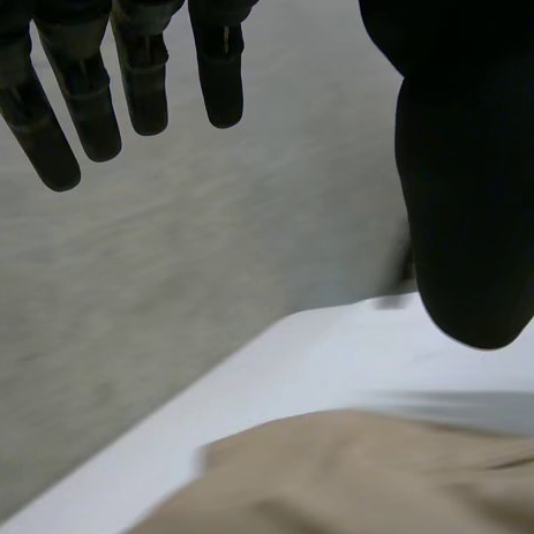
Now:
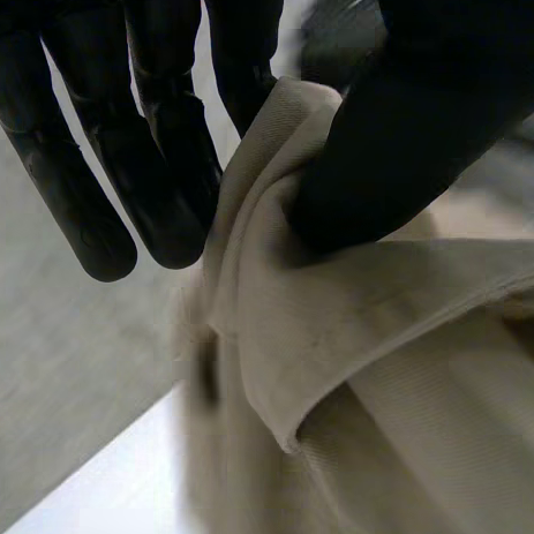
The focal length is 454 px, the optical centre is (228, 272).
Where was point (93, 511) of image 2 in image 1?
out of view
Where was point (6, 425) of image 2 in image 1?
out of view
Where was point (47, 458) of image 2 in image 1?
out of view
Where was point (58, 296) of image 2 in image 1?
out of view
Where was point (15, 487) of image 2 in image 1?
out of view
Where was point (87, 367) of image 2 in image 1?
out of view
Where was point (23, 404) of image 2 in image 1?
out of view
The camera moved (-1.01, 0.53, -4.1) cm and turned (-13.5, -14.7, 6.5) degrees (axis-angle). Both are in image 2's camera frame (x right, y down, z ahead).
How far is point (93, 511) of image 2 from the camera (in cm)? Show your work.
Same point in image 1: out of view, so can't triangulate
Depth ≈ 50.9 cm
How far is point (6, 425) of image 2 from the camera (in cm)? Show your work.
Same point in image 1: out of view, so can't triangulate
Depth ≈ 60.2 cm
